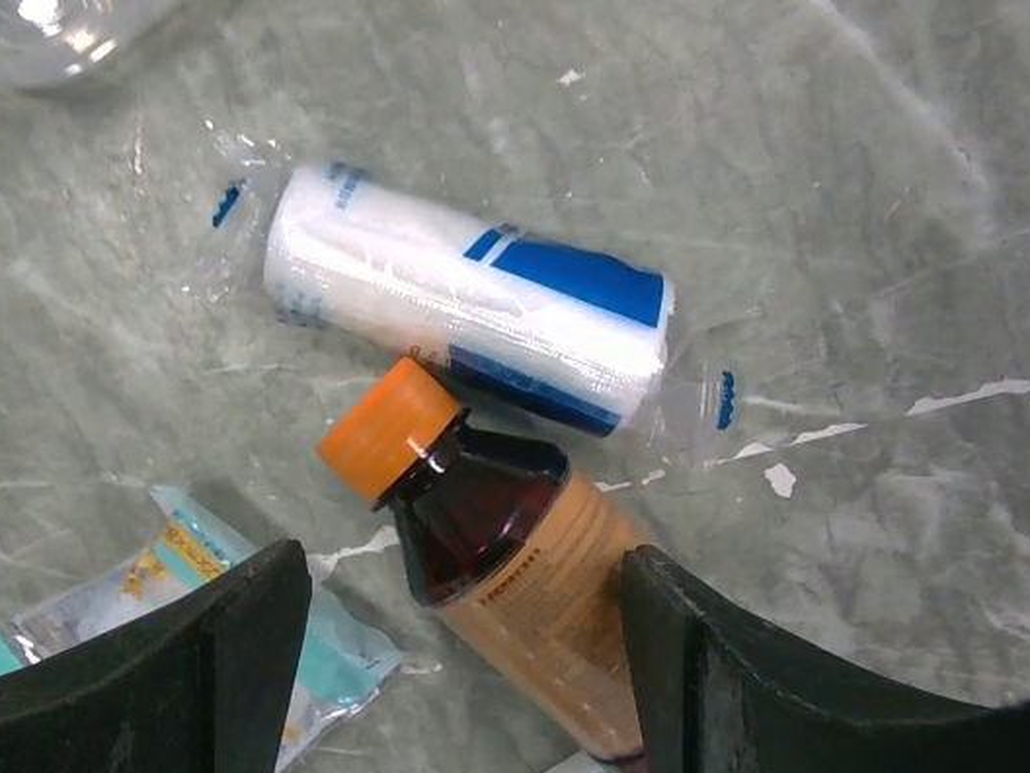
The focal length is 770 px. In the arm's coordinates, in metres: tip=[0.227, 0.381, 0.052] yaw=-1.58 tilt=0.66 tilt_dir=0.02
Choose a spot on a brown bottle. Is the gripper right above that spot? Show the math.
Brown bottle: pixel (514, 545)
Going straight down, the gripper lands at: (476, 549)
Error right in the image ≈ 0.007 m
Error up in the image ≈ 0.002 m
Image right, in the arm's axes = (cos(yaw), sin(yaw)) = (cos(-1.58), sin(-1.58)) = (-0.009, -1.000)
Image up, in the arm's axes = (-sin(yaw), cos(yaw)) = (1.000, -0.009)
Move = error right * image right + error up * image up = 0.007 * (-0.009, -1.000) + 0.002 * (1.000, -0.009) = (0.002, -0.007) m
Goal = tip + move = (0.227, 0.381) + (0.002, -0.007) = (0.229, 0.374) m
Length of the move = sqrt(0.002^2 + (-0.007)^2) = 0.007 m
Lined up (within 0.02 m)? 0.007 < 0.02, so yes
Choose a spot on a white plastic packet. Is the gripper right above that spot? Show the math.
White plastic packet: pixel (350, 654)
Going straight down, the gripper lands at: (476, 549)
Error right in the image ≈ -0.031 m
Error up in the image ≈ -0.035 m
Image right, in the arm's axes = (cos(yaw), sin(yaw)) = (cos(-1.58), sin(-1.58)) = (-0.009, -1.000)
Image up, in the arm's axes = (-sin(yaw), cos(yaw)) = (1.000, -0.009)
Move = error right * image right + error up * image up = -0.031 * (-0.009, -1.000) + (-0.035) * (1.000, -0.009) = (-0.035, 0.031) m
Goal = tip + move = (0.227, 0.381) + (-0.035, 0.031) = (0.192, 0.412) m
Length of the move = sqrt((-0.035)^2 + 0.031^2) = 0.047 m
Lined up (within 0.02 m)? 0.047 >= 0.02, so no
